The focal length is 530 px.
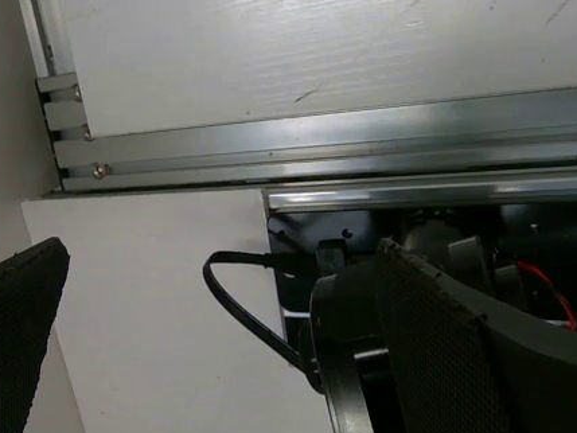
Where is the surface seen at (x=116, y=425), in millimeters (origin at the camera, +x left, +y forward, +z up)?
(144, 437, -174)

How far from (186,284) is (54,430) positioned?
171 millimetres

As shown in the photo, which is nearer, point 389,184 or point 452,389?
point 452,389

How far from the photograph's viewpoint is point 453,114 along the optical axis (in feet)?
0.962

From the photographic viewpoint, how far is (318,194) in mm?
323

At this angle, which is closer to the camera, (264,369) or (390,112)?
(390,112)

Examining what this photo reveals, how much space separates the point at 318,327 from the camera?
0.204 metres

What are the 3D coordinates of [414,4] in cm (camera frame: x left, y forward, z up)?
(-6.6, 27.7, 11.1)

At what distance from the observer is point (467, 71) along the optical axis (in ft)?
0.931

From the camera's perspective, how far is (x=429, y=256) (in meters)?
0.200

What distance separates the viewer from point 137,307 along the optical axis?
387 millimetres

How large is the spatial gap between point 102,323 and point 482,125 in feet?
0.987

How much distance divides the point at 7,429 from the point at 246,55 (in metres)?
0.246

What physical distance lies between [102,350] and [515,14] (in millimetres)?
361

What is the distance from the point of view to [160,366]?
1.318 ft

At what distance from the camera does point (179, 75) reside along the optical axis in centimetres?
32.3

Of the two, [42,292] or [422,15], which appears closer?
[42,292]
